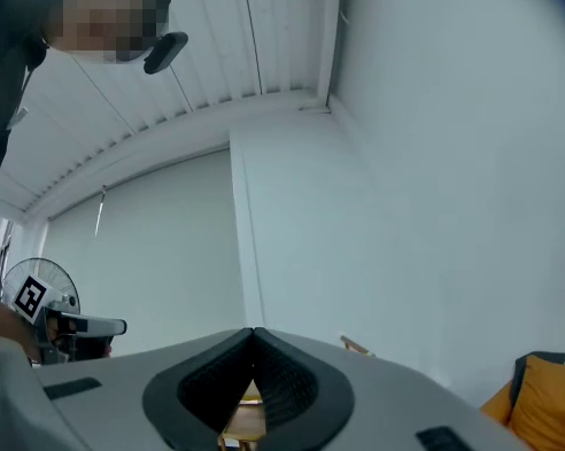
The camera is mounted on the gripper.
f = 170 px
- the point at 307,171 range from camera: 1.19 meters.
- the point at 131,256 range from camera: 1.06 meters.
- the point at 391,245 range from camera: 0.99 meters.
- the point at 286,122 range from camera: 1.38 meters.
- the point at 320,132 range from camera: 1.33 meters.
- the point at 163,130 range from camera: 1.24 meters.
